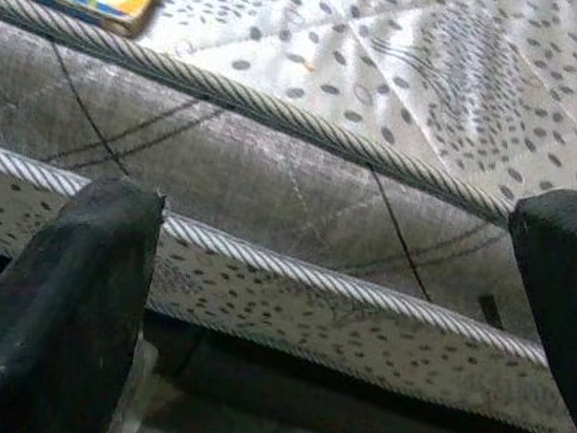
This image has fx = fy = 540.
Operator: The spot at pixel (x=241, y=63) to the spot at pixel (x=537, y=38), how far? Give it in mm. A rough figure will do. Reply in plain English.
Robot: A straight line from the spot at pixel (x=241, y=63) to the spot at pixel (x=537, y=38) would be 190 millimetres long.
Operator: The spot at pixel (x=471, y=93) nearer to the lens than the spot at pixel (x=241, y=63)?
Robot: nope
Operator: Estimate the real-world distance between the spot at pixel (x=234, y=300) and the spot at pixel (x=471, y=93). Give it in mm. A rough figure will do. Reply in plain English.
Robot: The spot at pixel (x=471, y=93) lies at a distance from the spot at pixel (x=234, y=300) of about 171 millimetres.
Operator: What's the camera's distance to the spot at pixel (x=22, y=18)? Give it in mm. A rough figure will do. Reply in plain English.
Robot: In camera coordinates, the spot at pixel (x=22, y=18) has a depth of 210 millimetres.
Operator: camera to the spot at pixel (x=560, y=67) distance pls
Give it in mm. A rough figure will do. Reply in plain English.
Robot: The spot at pixel (x=560, y=67) is at a depth of 308 millimetres.
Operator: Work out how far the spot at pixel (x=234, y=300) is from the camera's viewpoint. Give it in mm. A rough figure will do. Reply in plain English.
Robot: The spot at pixel (x=234, y=300) has a depth from the camera of 314 millimetres.
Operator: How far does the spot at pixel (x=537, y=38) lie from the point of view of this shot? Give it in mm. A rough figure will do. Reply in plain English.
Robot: The camera sees the spot at pixel (x=537, y=38) at a depth of 315 millimetres.
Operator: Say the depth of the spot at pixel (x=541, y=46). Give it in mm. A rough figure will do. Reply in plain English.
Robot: The camera is separated from the spot at pixel (x=541, y=46) by 312 millimetres.
